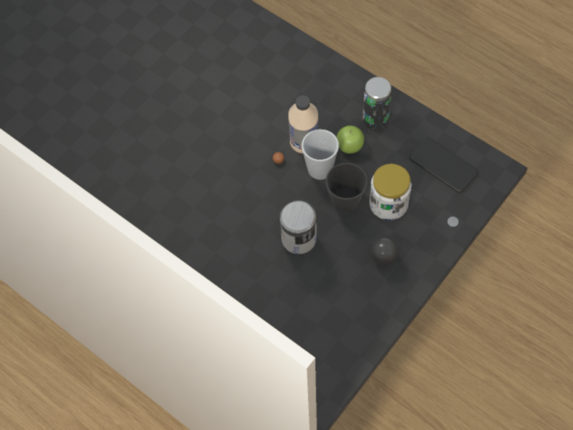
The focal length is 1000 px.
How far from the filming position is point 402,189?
81.65 inches

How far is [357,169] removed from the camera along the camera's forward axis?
2.139 metres

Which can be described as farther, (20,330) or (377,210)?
(20,330)

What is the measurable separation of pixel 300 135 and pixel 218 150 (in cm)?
20.0

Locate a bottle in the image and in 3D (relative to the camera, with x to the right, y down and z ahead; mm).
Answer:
(301, 121), at (33, -199, 2142)

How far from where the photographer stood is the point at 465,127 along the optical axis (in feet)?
10.279

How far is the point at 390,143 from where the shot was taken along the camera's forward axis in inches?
88.67

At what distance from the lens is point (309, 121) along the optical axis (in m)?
2.146

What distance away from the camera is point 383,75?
3232mm

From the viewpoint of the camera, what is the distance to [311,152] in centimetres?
220.6

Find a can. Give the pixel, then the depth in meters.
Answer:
(298,227), 2.041 meters

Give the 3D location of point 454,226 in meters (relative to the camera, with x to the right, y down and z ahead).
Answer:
(0.360, 0.024, 2.151)

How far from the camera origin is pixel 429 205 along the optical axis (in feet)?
7.146

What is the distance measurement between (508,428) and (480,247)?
537mm

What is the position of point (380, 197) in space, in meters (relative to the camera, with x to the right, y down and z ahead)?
(0.196, -0.036, 2.088)

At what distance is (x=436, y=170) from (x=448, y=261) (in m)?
0.216

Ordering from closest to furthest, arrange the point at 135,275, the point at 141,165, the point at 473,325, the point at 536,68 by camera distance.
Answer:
the point at 135,275
the point at 141,165
the point at 473,325
the point at 536,68

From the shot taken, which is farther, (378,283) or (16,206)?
(378,283)

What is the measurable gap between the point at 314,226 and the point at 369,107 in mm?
318
